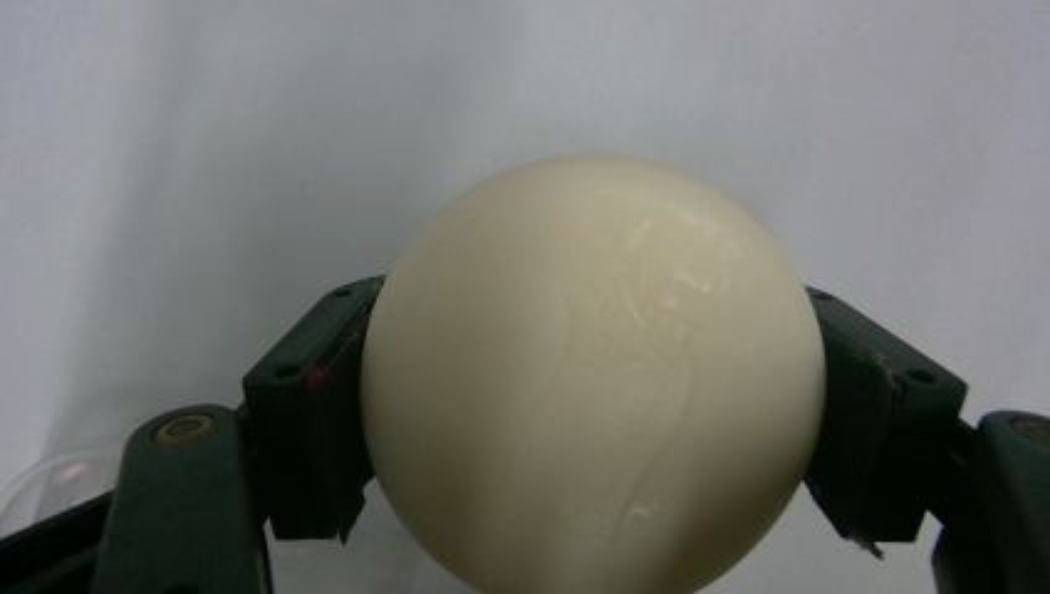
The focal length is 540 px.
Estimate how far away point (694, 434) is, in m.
0.069
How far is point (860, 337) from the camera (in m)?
0.076
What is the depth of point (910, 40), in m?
0.113
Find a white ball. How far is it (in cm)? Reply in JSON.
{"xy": [593, 384], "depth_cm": 6.8}
